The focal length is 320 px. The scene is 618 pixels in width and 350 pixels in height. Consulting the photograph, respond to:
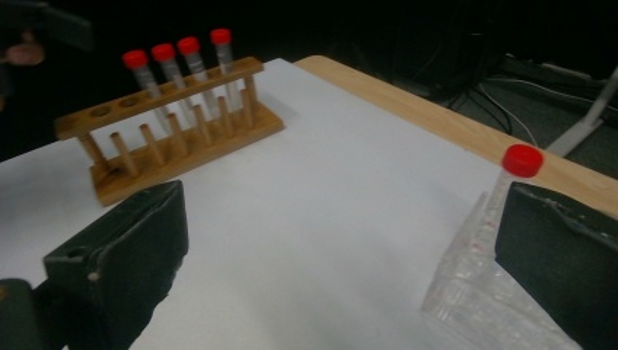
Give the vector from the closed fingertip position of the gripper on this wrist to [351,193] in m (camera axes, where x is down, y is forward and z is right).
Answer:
(0.014, 0.239, 0.039)

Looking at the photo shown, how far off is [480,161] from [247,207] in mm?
278

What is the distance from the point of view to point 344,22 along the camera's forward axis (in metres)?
1.526

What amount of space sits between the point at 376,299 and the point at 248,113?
271 millimetres

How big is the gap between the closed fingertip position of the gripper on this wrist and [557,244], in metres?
0.064

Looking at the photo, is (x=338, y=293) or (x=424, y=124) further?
(x=424, y=124)

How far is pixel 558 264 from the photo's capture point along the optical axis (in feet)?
0.226

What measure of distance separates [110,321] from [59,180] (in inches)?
17.01

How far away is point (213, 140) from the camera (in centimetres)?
41.0

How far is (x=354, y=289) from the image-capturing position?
10.58 inches

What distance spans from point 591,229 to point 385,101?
484mm

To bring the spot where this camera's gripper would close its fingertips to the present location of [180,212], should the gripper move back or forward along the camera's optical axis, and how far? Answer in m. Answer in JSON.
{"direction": "back", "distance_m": 0.031}

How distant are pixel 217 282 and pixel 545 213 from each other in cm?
26.3

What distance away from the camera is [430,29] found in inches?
54.24

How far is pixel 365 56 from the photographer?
5.174 ft

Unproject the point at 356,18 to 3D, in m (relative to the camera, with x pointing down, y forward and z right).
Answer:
(-0.742, 1.501, 0.227)

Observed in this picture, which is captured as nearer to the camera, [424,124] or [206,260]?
[206,260]

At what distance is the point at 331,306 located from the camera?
0.259m

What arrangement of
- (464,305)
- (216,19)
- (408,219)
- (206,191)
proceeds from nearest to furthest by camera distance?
1. (464,305)
2. (408,219)
3. (206,191)
4. (216,19)

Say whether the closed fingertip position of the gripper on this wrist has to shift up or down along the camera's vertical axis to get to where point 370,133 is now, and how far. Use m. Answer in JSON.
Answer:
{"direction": "up", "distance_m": 0.062}

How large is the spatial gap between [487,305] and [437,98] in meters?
1.609

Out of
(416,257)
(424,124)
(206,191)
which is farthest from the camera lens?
(424,124)

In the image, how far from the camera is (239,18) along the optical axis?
3.794ft

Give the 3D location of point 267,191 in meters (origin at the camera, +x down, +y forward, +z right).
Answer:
(0.020, 0.360, -0.047)

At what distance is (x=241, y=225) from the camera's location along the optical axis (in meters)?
0.327

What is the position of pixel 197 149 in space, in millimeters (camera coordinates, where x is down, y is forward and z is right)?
(-32, 400, -140)
